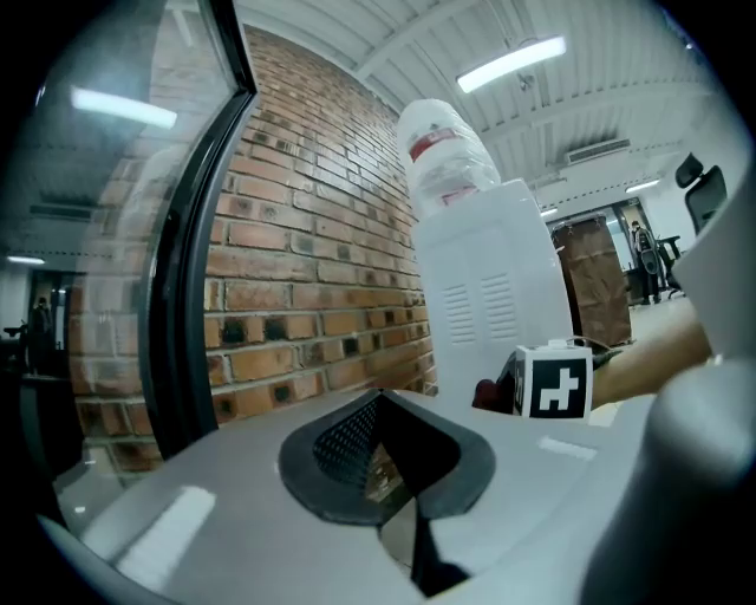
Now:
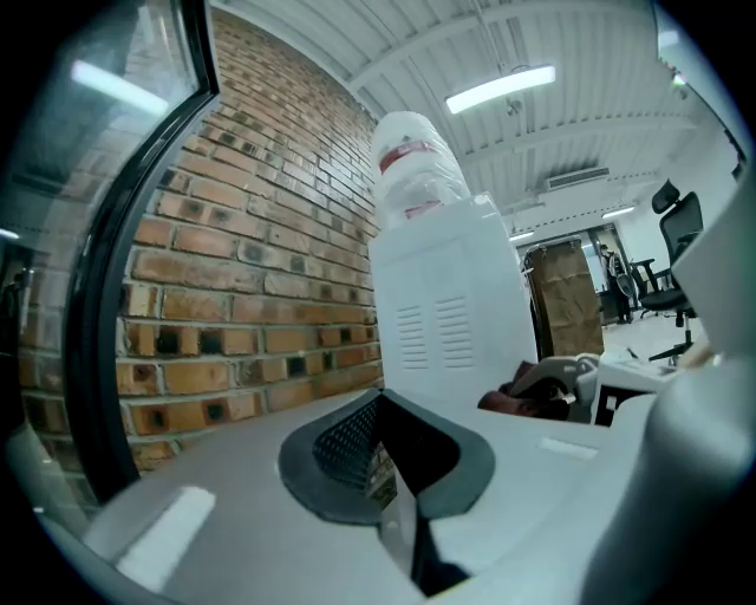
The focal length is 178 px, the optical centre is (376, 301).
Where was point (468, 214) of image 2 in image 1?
[504, 198]
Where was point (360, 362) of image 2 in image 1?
[403, 341]
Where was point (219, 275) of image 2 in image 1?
[276, 267]
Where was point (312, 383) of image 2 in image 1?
[364, 361]
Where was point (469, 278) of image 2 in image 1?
[510, 257]
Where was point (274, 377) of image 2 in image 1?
[333, 357]
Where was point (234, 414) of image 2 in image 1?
[299, 394]
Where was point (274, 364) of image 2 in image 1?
[332, 345]
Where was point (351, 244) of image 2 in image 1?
[386, 230]
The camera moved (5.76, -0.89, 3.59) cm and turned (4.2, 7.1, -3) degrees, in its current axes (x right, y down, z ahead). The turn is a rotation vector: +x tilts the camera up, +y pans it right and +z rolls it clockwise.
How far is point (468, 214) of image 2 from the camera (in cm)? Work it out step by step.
Match in image 1: (504, 198)
Lens distortion: too large to triangulate
Depth ≈ 27.1 cm
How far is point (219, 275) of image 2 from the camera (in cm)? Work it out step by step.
Match in image 1: (276, 267)
Lens distortion: too large to triangulate
Depth ≈ 26.2 cm
